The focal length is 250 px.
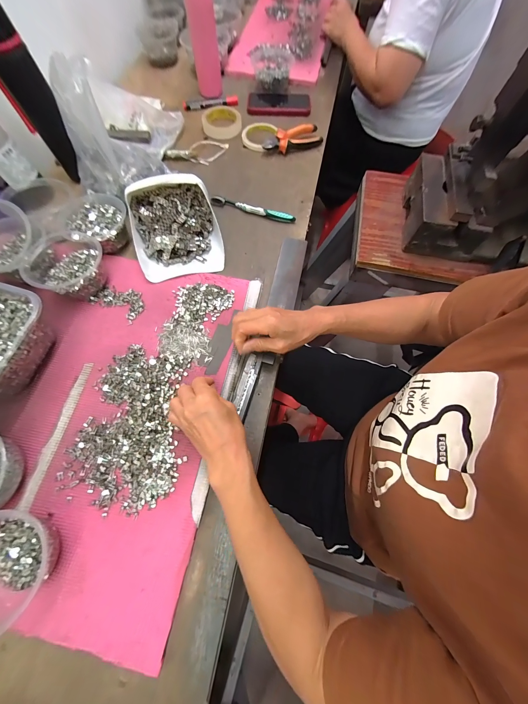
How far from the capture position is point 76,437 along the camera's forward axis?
0.35m

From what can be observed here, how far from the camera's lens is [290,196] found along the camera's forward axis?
0.55m

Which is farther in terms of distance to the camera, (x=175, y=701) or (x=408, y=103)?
(x=408, y=103)

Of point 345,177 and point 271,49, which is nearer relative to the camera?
point 271,49

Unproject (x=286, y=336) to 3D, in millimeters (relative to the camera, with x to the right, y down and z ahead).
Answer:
(31, -21, 345)

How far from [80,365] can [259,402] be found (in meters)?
0.29

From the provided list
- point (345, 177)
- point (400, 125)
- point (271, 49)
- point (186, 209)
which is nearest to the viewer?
point (186, 209)

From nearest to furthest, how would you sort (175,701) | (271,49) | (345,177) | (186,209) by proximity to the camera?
(175,701) → (186,209) → (271,49) → (345,177)

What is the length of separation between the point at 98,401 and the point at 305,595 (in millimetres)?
360

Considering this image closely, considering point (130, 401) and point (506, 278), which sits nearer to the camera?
point (506, 278)

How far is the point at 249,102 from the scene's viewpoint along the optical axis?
680mm

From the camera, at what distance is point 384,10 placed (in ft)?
2.25

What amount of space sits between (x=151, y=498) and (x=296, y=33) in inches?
52.78

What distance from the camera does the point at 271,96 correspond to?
2.219 ft

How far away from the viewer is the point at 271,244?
0.51 meters

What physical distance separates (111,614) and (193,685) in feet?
0.39

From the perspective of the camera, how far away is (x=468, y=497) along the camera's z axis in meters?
0.21

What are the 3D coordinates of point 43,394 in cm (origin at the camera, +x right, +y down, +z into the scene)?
(-33.7, 6.6, 37.8)

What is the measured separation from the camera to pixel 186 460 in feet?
1.14

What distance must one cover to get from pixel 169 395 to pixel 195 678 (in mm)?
324

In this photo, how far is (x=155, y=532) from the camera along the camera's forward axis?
316 mm

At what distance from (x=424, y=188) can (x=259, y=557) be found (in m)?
0.68

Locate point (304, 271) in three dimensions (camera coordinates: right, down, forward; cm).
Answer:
(17.0, -33.6, 102.8)
